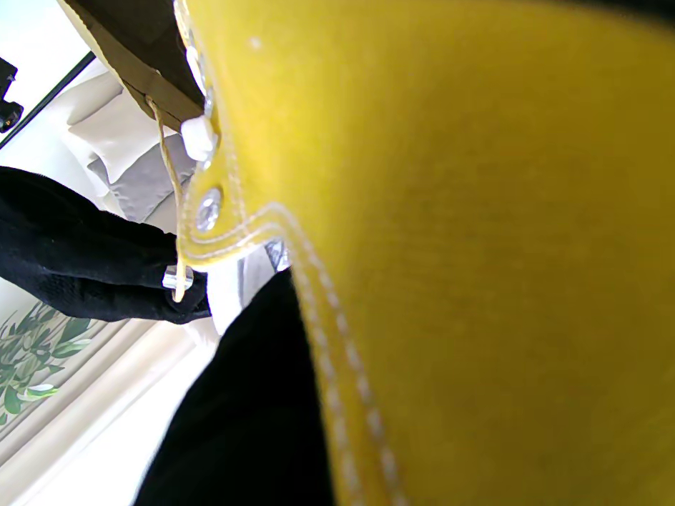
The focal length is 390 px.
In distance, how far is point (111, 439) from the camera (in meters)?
0.54

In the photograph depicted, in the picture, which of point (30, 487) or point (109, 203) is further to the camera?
point (109, 203)

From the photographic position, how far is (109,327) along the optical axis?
62.9 centimetres

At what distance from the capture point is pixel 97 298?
0.24 meters

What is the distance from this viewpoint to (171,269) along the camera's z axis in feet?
0.76

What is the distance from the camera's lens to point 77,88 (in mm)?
1003

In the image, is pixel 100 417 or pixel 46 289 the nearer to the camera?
pixel 46 289

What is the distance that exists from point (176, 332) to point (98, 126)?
2.097 ft

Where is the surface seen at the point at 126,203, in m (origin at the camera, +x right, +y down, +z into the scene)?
(-0.438, -0.103, 0.817)

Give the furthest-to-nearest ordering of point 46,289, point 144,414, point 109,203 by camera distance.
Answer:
point 109,203 → point 144,414 → point 46,289

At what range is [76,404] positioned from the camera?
58.9cm

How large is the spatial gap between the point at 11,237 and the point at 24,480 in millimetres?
572

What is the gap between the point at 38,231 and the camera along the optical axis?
21.2cm

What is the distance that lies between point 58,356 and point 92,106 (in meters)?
0.64

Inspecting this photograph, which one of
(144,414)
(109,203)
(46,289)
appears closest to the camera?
(46,289)

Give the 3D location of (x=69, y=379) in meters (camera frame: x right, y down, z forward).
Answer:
(-0.423, 0.200, 0.615)

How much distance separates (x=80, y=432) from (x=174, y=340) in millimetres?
191

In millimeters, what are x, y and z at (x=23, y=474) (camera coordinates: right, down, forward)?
(-465, 328, 572)

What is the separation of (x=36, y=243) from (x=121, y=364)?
44.8 centimetres

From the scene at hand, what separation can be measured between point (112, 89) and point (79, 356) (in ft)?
2.24

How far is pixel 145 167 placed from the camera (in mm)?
833

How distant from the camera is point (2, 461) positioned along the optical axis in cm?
60.0
